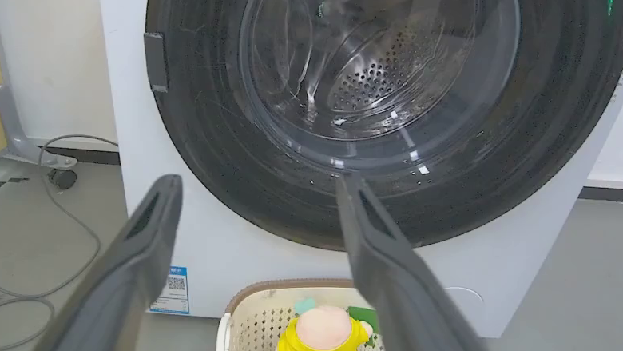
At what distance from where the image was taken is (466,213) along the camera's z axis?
0.507 metres

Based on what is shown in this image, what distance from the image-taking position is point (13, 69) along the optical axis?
3.064 feet

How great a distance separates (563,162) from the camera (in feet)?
1.535

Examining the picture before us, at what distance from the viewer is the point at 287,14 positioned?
1.456 feet

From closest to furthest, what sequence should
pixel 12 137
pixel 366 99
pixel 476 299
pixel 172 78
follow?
pixel 172 78 < pixel 366 99 < pixel 476 299 < pixel 12 137

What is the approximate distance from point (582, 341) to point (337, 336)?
0.514 m

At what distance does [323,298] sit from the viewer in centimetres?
59.0

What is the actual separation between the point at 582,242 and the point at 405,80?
78.1 cm

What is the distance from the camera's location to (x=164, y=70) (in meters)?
0.395

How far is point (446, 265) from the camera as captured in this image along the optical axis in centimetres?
60.0

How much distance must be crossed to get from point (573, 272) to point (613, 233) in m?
0.246

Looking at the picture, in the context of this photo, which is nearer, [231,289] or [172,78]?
[172,78]

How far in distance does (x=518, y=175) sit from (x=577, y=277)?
574 millimetres

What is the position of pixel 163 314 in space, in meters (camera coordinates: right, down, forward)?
(-0.266, 0.251, 0.682)

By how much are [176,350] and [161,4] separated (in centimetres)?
53.5

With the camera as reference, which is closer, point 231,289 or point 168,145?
point 168,145

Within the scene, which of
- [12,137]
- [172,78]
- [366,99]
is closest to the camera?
[172,78]

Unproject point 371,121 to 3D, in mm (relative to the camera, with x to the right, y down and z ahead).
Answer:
(79, -72, 527)

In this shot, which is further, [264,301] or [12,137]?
[12,137]

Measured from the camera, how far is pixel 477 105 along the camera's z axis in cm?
49.6

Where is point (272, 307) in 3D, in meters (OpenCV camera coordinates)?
(-0.059, 0.196, 0.583)

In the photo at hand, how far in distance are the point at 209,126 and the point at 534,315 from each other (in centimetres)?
71.9

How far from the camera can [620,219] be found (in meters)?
1.103
